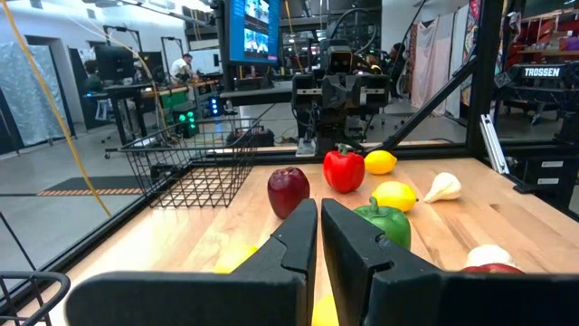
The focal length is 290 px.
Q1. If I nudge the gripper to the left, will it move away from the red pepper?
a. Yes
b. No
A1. a

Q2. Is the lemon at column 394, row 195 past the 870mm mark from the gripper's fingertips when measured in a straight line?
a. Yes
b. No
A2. b

